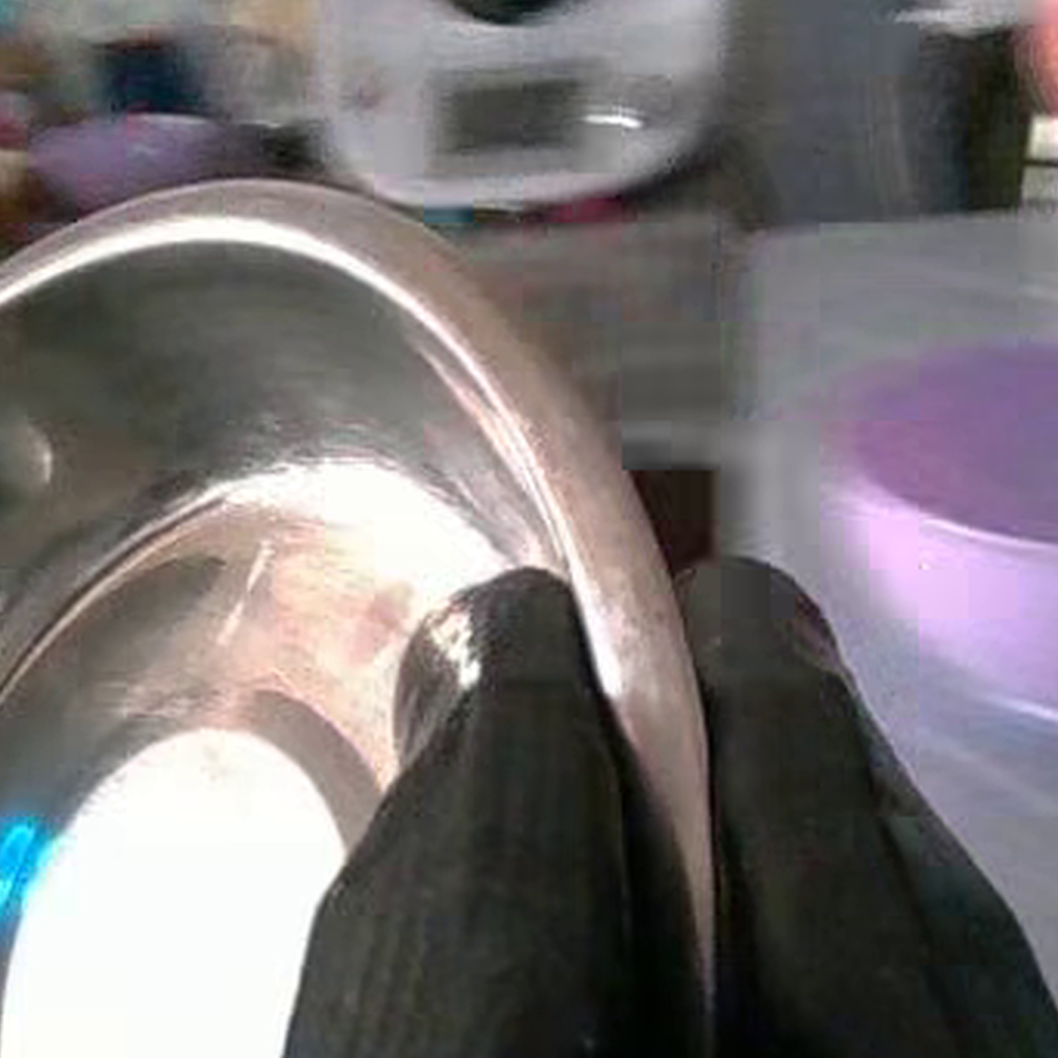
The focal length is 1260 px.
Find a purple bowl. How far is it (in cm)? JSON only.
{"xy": [112, 159], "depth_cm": 95.7}
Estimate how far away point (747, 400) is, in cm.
50.4
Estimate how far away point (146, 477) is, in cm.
15.7
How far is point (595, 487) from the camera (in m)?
0.085
